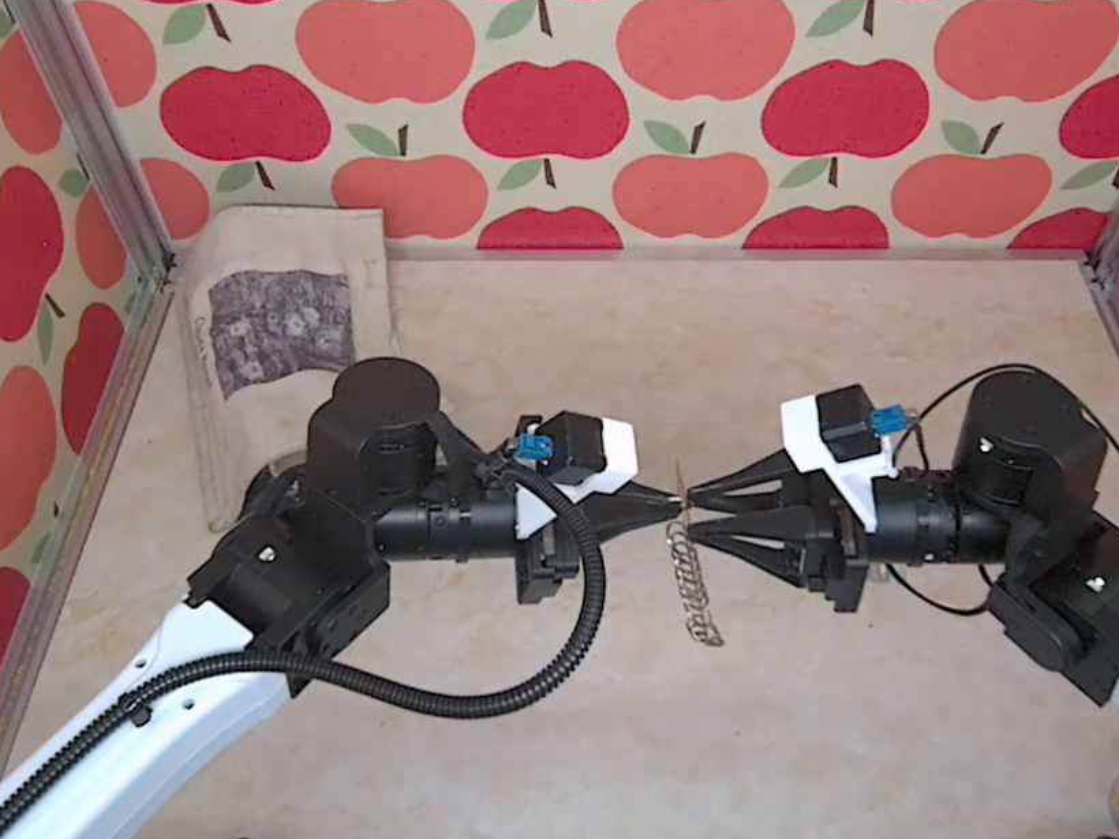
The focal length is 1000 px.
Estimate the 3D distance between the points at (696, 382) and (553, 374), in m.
0.161
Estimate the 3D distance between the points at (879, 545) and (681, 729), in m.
0.367
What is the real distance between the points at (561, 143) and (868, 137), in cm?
35.6
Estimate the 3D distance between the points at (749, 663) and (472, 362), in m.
0.452
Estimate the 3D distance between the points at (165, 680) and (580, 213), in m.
0.853
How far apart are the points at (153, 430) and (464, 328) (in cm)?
35.8
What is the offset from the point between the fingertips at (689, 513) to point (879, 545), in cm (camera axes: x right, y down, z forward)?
10.7, 1.2, -3.7
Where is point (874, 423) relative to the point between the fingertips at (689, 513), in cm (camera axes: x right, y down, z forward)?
8.8, -6.3, -9.1
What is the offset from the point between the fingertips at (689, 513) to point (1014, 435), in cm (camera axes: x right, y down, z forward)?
15.9, -5.7, -10.1
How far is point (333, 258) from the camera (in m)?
1.163
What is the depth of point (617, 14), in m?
1.049
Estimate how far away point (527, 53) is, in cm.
108.3
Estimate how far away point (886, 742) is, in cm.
86.1
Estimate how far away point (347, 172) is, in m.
1.201
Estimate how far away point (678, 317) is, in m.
1.187
